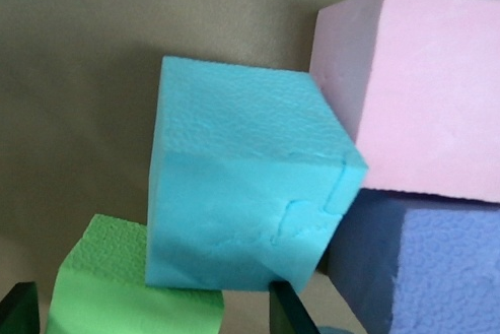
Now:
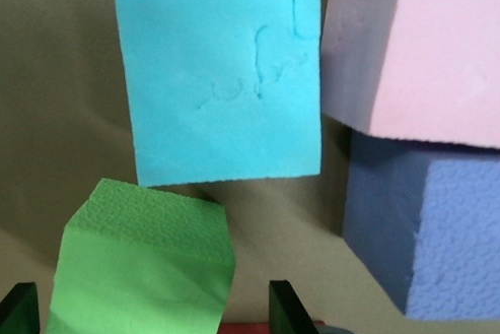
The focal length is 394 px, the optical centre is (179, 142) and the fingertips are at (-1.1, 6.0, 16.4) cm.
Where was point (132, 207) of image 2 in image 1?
[124, 246]
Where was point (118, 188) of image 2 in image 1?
[110, 225]
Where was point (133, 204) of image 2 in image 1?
[125, 242]
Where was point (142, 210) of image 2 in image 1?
[134, 249]
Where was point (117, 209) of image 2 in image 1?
[110, 248]
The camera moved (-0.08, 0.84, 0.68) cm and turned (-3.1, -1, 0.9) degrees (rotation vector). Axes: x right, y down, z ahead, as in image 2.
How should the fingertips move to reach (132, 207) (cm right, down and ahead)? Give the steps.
Same point in image 1: (124, 246)
Lens distortion: small
Without the rotation = (124, 246) rotated by (3.1, 1, -0.9) degrees = (133, 224)
Shift in y = 224 - 207 = 17 px
Pixels from centre = 224 - 142 = 82 px
Depth = (focal length * move down - pixels from centre * move ahead) / shift = (394 * 0.84 - 82 * 0.68) / 17 = (330.96 - 55.76) / 17 = 275.2 / 17 = 16.2 cm
Right of the camera = (x - centre x) * depth / focal length = (132 - 179) * 16.2 / 394 = -1.9 cm
Down from the camera = (y - centre y) * depth / focal length = (207 - 142) * 16.2 / 394 = 2.7 cm
Offset = (right, down, depth) - fingertips = (-1.9, 2.7, 16.2) - (-1.1, 6.0, 16.4) = (-0.8, -3.3, -0.2) cm
Between the fingers? no
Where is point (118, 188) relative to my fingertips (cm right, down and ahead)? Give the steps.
Same point in image 1: (110, 225)
Lens distortion: small
Without the rotation = (110, 225) rotated by (3.1, 1, -0.9) degrees = (119, 204)
Shift in y = 204 - 188 = 16 px
Pixels from centre = 204 - 142 = 62 px
Depth = (focal length * move down - pixels from centre * move ahead) / shift = (394 * 0.84 - 62 * 0.68) / 16 = (330.96 - 42.16) / 16 = 288.8 / 16 = 18.1 cm
Right of the camera = (x - centre x) * depth / focal length = (118 - 179) * 18.1 / 394 = -2.8 cm
Down from the camera = (y - centre y) * depth / focal length = (188 - 142) * 18.1 / 394 = 2.1 cm
Offset = (right, down, depth) - fingertips = (-2.8, 2.1, 18.1) - (-1.1, 6.0, 16.4) = (-1.7, -3.9, 1.7) cm
Between the fingers? no
